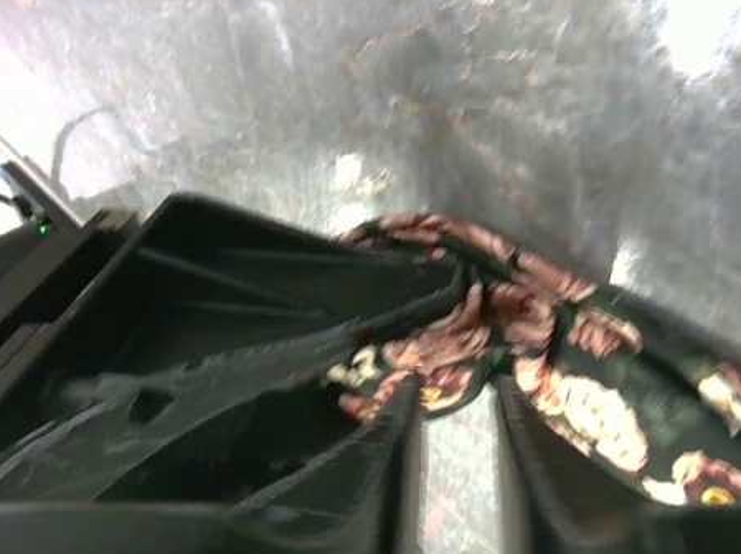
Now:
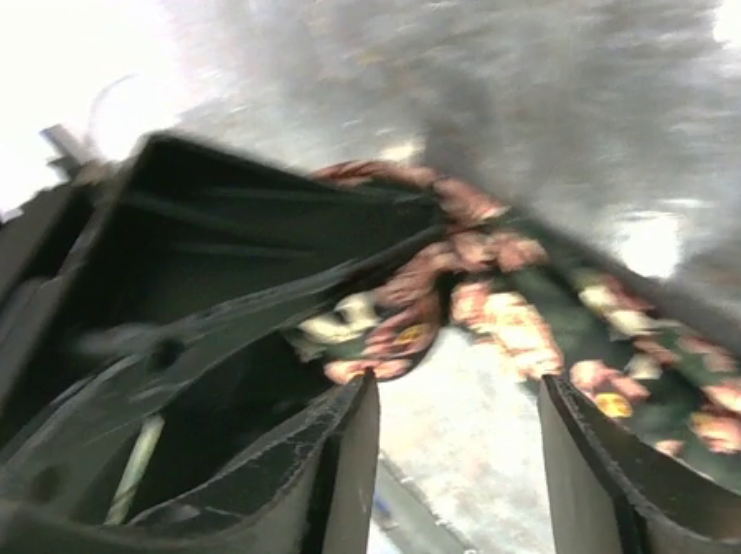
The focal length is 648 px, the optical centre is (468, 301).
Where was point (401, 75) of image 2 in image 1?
[454, 124]
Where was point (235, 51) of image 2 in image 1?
[252, 92]
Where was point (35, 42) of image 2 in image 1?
[7, 72]
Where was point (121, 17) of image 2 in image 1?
[116, 51]
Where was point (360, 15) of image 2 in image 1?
[411, 62]
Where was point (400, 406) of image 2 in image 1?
hidden
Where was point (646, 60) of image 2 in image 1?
out of view
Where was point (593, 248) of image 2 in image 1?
[666, 309]
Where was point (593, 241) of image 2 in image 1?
[667, 302]
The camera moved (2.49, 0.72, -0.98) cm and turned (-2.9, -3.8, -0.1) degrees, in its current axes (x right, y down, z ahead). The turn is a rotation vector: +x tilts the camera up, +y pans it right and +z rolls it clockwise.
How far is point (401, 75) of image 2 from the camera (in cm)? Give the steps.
Same point in image 1: (454, 124)
Lens distortion: small
Corrected for the turn = (454, 124) rotated by (2.9, 3.8, 0.1) degrees = (497, 88)
Disparity in x = 497 - 401 = 96 px
Pixels from centre = 497 - 468 = 29 px
Depth = (focal length · move right - pixels from centre · move ahead) / disparity = (648 · 2.49 - 29 · (-0.98)) / 96 = (1613.52 - (-28.42)) / 96 = 1641.94 / 96 = 17.1 cm
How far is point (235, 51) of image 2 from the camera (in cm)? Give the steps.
Same point in image 1: (252, 92)
Lens distortion: small
Corrected for the turn = (252, 92) rotated by (2.9, 3.8, 0.1) degrees = (296, 59)
Disparity in x = 296 - 235 = 61 px
Pixels from centre = 296 - 468 = -172 px
Depth = (focal length · move right - pixels from centre · move ahead) / disparity = (648 · 2.49 - (-172) · (-0.98)) / 61 = (1613.52 - 168.56) / 61 = 1444.96 / 61 = 23.7 cm
